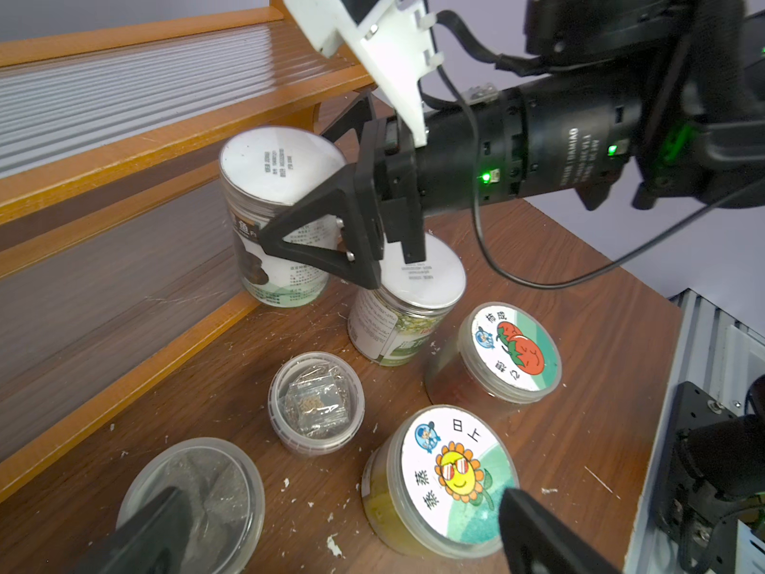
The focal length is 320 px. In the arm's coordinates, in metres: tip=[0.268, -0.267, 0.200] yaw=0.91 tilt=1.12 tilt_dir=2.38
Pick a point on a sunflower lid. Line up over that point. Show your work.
Sunflower lid: at (455, 461)
Going straight down, the gripper lands at: (292, 540)
Gap right in the image ≈ 0.094 m
Gap up in the image ≈ 0.035 m
Image right, in the arm's axes = (cos(yaw), sin(yaw)) = (cos(0.91), sin(0.91)) = (0.614, 0.790)
Image up, in the arm's axes = (-sin(yaw), cos(yaw)) = (-0.790, 0.614)
Move = gap right × image right + gap up × image up = 0.094 × (0.614, 0.790) + 0.035 × (-0.790, 0.614) = (0.030, 0.096) m
Goal = tip + move = (0.268, -0.267) + (0.030, 0.096) = (0.298, -0.171) m
Distance to move = √(0.030² + 0.096²) = 0.101 m
Lined up before moving (within 0.02 m)? 0.101 ≥ 0.02, so no
